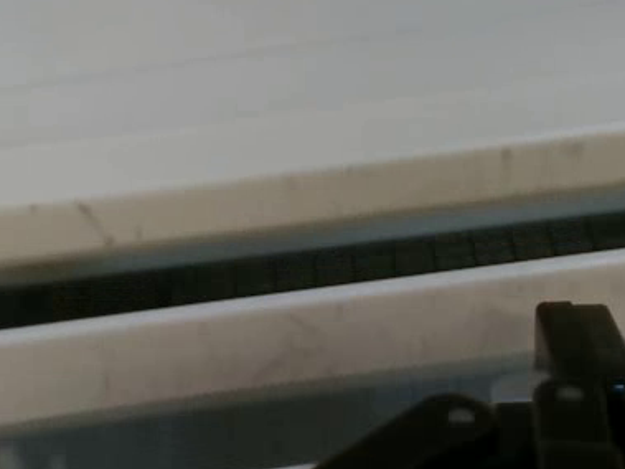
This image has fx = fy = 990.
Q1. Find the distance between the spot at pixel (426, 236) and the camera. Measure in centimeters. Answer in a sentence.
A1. The distance between the camera and the spot at pixel (426, 236) comes out to 24.0 centimeters.

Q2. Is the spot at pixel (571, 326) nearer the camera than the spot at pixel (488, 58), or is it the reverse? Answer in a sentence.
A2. Between the spot at pixel (488, 58) and the spot at pixel (571, 326), the nearer to the camera turns out to be the spot at pixel (571, 326).

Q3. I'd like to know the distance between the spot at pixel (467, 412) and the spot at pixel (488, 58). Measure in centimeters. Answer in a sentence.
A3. The straight-line distance between the spot at pixel (467, 412) and the spot at pixel (488, 58) is 13.5 centimeters.

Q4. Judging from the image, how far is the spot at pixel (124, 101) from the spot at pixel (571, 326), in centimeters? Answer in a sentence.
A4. In the real scene, the spot at pixel (124, 101) and the spot at pixel (571, 326) are separated by 13.9 centimeters, point to point.

